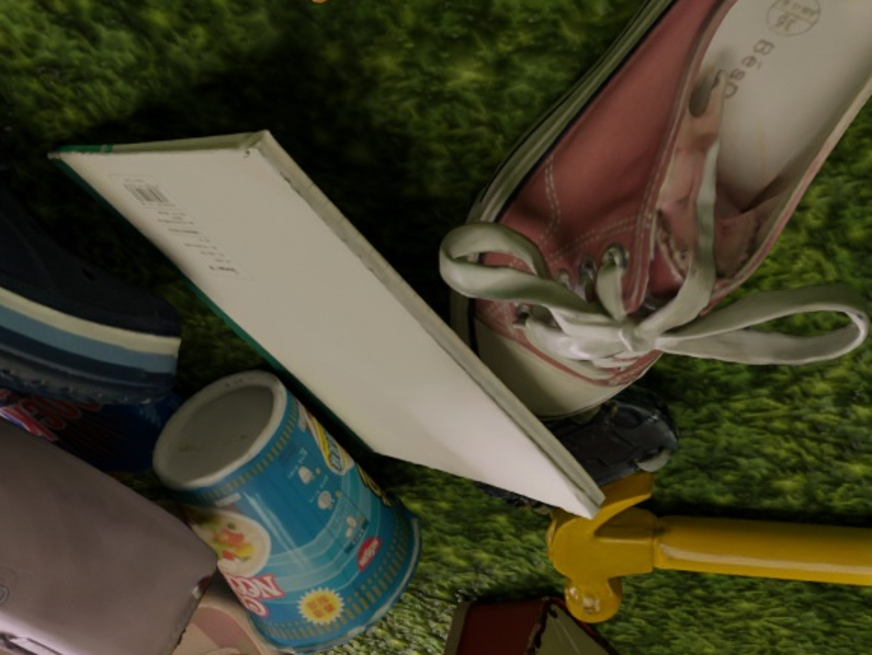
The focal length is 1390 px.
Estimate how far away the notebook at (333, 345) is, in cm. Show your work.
Edge pixels: (186, 138), (585, 518)
Real span ≈ 21.3 cm
Span in pixels = sqrt((585 - 186)^2 + (518 - 138)^2) = 551 px
Depth = focal length * real span / span in pixels = 1390 * 21.3 / 551 = 53.7 cm
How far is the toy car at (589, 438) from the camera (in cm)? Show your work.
Edge pixels: (476, 487), (667, 410)
Real span ≈ 8.8 cm
Span in pixels = sqrt((667 - 476)^2 + (487 - 410)^2) = 206 px
Depth = focal length * real span / span in pixels = 1390 * 8.8 / 206 = 59.4 cm
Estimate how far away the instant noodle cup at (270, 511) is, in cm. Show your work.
Edge pixels: (175, 411), (381, 619)
Real span ≈ 13.6 cm
Span in pixels = sqrt((381 - 175)^2 + (619 - 411)^2) = 293 px
Depth = focal length * real span / span in pixels = 1390 * 13.6 / 293 = 64.5 cm
